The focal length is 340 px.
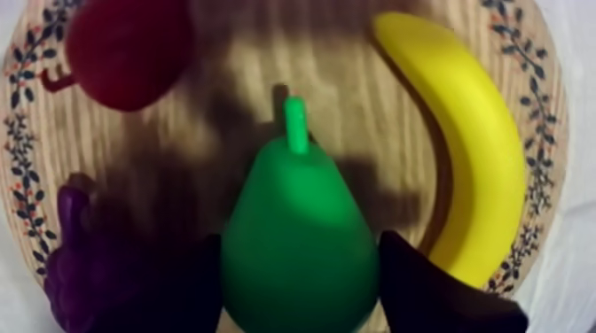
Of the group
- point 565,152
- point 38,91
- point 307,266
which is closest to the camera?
point 307,266

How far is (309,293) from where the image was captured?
10.4 centimetres

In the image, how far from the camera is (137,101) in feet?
0.375

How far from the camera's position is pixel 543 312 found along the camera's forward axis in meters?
0.219

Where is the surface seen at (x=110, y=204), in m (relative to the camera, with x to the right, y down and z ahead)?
(-0.096, 0.018, 0.157)

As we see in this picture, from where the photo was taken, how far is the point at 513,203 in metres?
0.130

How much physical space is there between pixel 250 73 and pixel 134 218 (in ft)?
0.305

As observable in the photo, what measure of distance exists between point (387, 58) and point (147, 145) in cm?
11.9

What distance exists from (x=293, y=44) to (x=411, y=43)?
0.052 meters

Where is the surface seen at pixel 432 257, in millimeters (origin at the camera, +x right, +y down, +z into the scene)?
(72, 47, 169)

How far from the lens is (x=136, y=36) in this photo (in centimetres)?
9.7

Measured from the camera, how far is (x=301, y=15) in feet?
0.461

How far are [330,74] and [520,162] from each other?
9.4 cm

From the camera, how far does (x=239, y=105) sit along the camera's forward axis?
15.0cm

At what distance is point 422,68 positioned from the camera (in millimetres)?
123

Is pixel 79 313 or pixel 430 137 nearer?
pixel 79 313

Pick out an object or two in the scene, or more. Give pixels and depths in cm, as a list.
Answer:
- small red fruit [129, 54]: 9.9 cm
- purple grapes [74, 267]: 12.1 cm
- banana [483, 159]: 12.7 cm
- green pear [297, 236]: 10.8 cm

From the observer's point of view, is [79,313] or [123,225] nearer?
[79,313]
